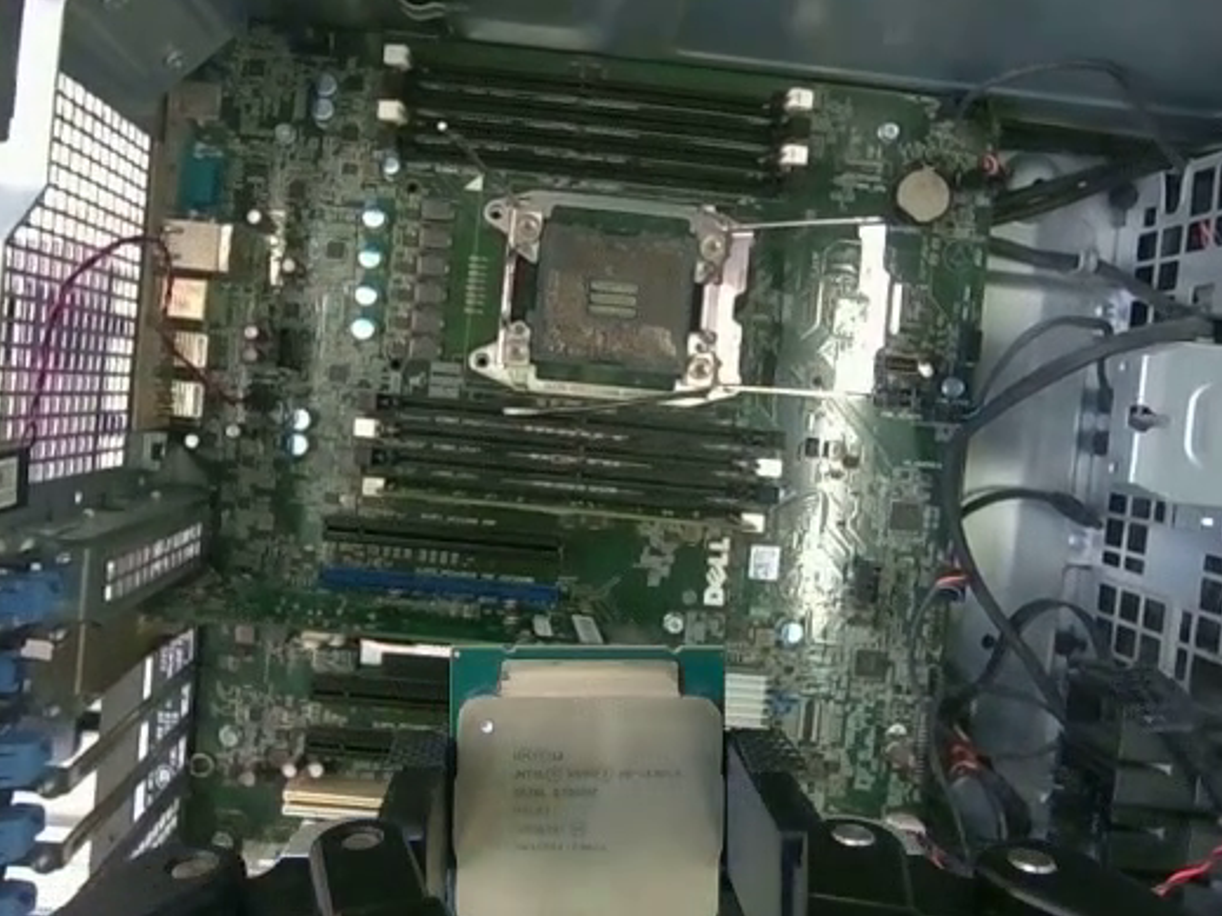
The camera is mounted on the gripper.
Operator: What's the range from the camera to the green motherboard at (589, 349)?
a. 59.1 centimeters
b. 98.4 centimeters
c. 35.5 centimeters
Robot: c
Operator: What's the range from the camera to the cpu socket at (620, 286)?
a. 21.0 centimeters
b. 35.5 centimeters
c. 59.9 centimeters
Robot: b
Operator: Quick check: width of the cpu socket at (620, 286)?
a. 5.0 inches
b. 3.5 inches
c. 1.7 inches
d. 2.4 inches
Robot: b
